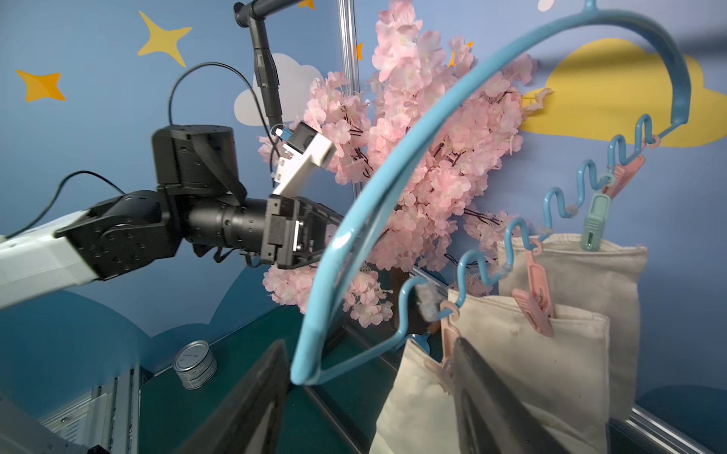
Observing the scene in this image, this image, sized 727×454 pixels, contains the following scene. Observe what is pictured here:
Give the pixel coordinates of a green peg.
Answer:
(593, 223)

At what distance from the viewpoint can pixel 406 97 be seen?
1.073 ft

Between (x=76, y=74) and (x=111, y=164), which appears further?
(x=111, y=164)

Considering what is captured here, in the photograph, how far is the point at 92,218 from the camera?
0.250 metres

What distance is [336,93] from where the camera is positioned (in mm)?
469

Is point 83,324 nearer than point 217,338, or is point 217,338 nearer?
point 83,324

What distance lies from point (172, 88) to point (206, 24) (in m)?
0.150

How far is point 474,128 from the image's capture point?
0.419 meters

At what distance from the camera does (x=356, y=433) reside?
1.652ft

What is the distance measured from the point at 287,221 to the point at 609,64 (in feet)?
1.595

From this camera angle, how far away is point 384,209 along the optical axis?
80 mm

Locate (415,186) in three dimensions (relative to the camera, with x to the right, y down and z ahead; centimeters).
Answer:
(9.6, -4.4, 47.6)

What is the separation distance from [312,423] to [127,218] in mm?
504

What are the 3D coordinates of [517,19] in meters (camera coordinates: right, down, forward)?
(0.262, -0.306, 0.434)

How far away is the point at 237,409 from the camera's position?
0.211 feet

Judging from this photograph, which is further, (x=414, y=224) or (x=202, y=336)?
(x=202, y=336)

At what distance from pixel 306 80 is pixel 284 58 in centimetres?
7.5

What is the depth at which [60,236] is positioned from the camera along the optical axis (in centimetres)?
23.7
